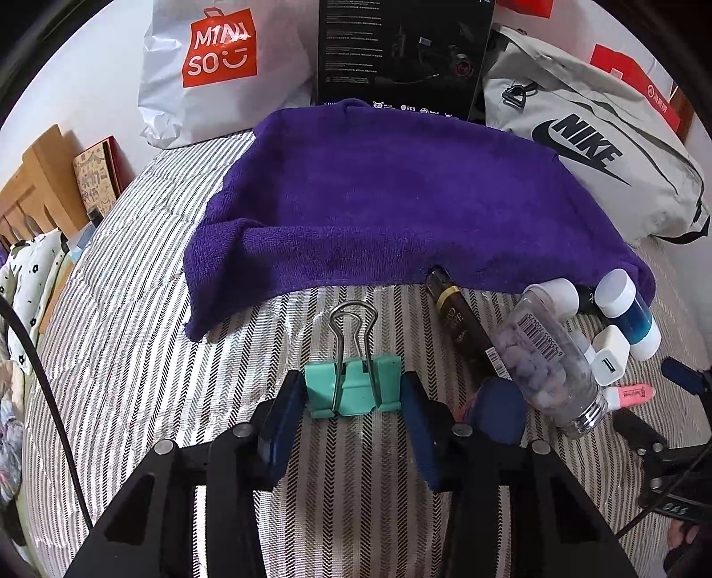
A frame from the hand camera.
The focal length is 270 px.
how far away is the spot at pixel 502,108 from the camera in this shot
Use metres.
0.251m or so.
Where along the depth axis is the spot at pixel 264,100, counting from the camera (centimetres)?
23.7cm from the camera.
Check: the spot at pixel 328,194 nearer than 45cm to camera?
yes
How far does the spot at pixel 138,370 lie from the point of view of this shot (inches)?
It's about 4.7in away.
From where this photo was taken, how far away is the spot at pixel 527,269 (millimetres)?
Roughly 135mm.
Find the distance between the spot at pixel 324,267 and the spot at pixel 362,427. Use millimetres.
80mm
